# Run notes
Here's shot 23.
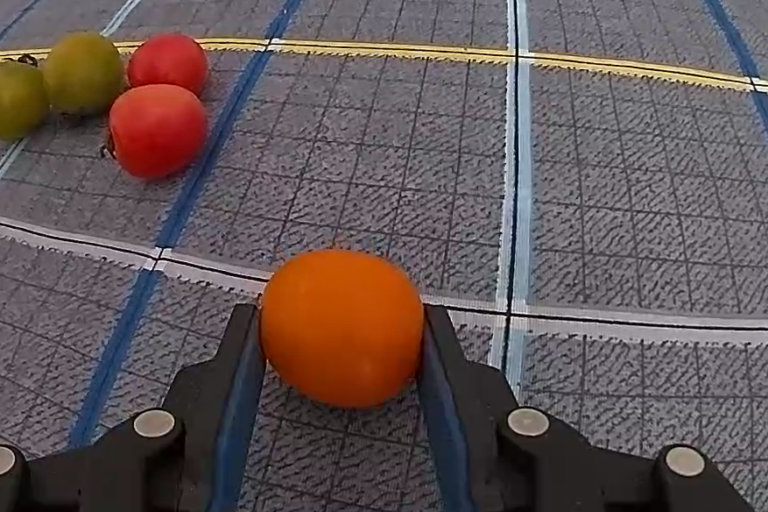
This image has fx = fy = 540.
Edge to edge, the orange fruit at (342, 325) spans 3.4 centimetres.
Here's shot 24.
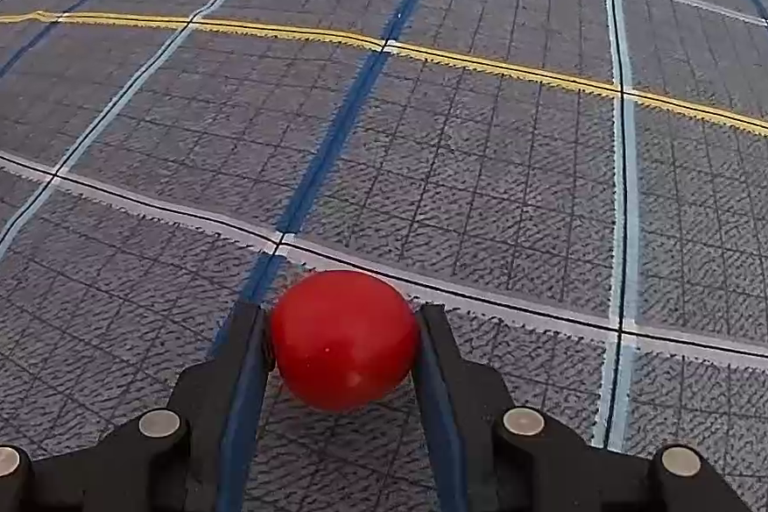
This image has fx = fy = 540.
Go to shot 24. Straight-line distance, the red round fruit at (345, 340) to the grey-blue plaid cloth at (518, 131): 11.7 centimetres.
